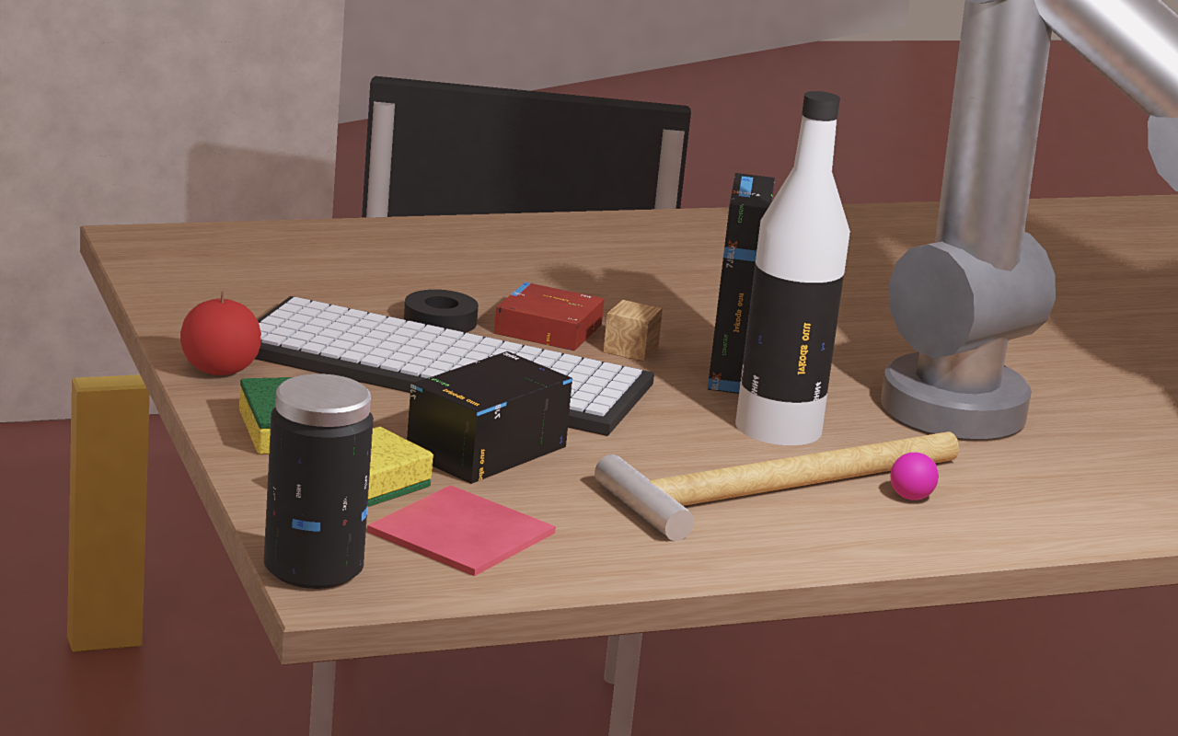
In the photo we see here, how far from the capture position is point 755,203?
2.242 metres

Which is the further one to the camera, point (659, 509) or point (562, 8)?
point (562, 8)

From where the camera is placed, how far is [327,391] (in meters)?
1.852

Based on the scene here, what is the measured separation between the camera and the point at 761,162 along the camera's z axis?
603.6 centimetres

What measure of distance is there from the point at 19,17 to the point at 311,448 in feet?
7.792

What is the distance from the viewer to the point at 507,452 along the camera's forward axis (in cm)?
209.4

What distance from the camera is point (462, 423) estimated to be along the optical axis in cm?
206.0

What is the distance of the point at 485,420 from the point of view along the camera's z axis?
2.058 metres

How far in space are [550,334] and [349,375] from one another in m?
0.214

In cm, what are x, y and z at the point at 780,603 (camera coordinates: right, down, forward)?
(14.7, 18.0, 195.6)

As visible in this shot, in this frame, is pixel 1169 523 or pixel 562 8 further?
pixel 562 8

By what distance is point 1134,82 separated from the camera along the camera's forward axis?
2.126 meters

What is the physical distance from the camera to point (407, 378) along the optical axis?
2229 millimetres

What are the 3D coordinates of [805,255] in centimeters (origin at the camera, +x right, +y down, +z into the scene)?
(18.1, -9.4, 213.8)

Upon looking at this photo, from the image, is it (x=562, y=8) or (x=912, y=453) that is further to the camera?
(x=562, y=8)

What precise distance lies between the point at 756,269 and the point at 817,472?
18.6 cm

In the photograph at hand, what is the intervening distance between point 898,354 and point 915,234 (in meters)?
0.369

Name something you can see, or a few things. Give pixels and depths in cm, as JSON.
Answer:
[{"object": "box", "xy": [548, 316], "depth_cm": 236.0}, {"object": "keyboard", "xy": [432, 353], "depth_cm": 227.7}]
